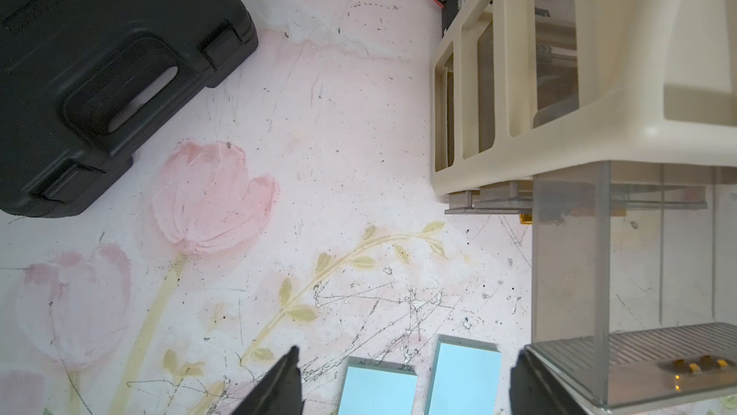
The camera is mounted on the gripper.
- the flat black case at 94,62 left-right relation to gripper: Left
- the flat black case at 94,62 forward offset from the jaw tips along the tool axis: 0.194 metres
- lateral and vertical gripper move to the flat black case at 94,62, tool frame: Left 0.243 metres; up 0.067 metres
